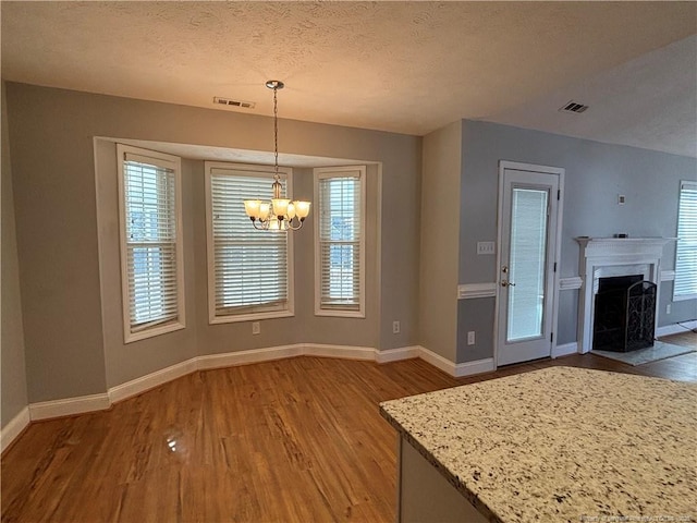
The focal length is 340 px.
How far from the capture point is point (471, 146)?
338 centimetres

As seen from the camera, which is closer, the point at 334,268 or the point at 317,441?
the point at 317,441

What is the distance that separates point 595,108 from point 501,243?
5.26 feet

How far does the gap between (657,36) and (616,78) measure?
128 centimetres

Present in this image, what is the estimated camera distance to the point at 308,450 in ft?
7.64

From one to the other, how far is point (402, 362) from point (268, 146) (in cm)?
271

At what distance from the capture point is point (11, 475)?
2.08 metres

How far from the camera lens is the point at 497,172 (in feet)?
11.5

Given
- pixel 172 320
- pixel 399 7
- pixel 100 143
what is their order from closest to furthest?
pixel 399 7
pixel 100 143
pixel 172 320

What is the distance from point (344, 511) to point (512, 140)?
141 inches

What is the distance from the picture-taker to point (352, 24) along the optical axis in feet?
5.98

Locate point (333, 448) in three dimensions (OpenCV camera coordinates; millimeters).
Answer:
(-101, 1284, 2355)

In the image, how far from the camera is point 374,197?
3.84 meters

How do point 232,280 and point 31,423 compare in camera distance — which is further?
point 232,280

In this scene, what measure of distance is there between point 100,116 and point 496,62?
2.98 metres

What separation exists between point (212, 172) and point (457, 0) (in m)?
2.82

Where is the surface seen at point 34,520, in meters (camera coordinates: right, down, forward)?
(-1.61, 1.33, 1.76)

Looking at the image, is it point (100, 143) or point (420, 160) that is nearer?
point (100, 143)

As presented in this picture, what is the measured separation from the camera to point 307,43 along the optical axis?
2.01m

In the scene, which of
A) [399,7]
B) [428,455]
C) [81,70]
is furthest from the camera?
[81,70]

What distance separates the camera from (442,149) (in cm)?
361

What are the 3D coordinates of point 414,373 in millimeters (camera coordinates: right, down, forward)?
(696, 1179, 3617)

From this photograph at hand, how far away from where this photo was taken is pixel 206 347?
3.70m
